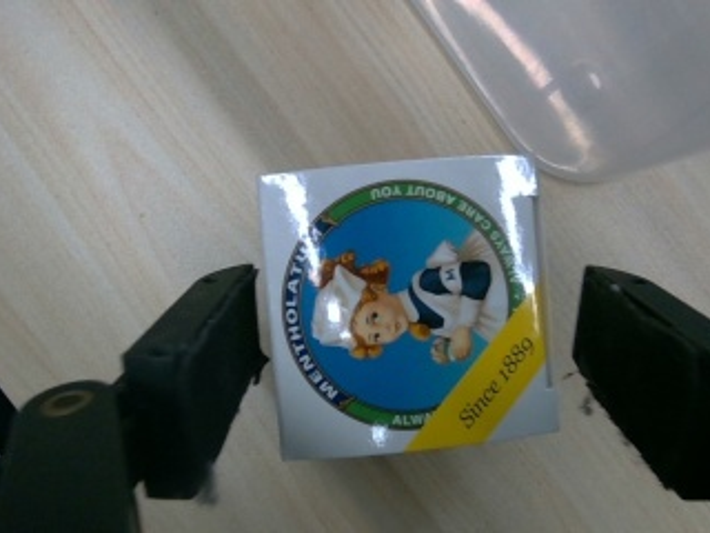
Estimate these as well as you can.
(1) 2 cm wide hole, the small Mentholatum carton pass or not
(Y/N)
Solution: N
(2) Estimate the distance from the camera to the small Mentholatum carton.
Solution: 7.4 cm
